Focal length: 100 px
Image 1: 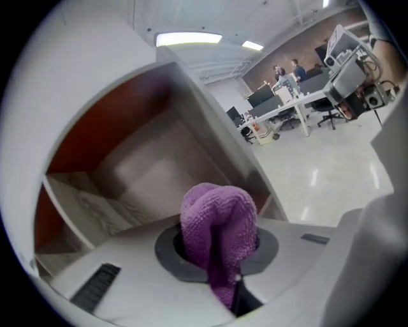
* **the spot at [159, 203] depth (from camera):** 202 millimeters.
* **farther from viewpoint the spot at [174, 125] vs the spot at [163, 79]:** The spot at [174, 125].
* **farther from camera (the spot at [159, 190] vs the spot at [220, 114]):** The spot at [159, 190].
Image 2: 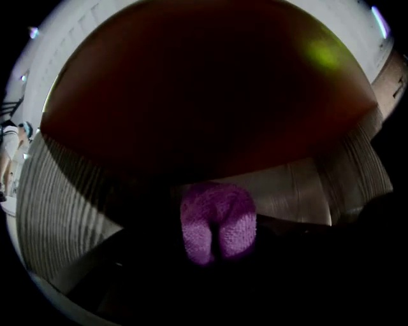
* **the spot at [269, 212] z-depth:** 106 millimeters.
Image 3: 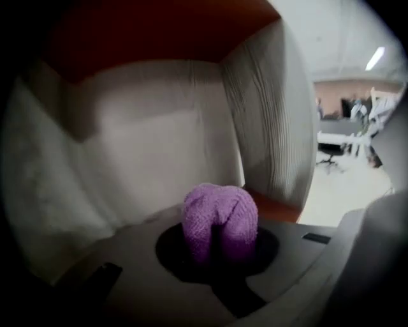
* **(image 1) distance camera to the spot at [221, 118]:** 120 millimeters.
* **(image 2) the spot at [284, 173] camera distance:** 124 millimeters.
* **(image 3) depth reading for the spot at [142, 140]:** 108 millimeters.
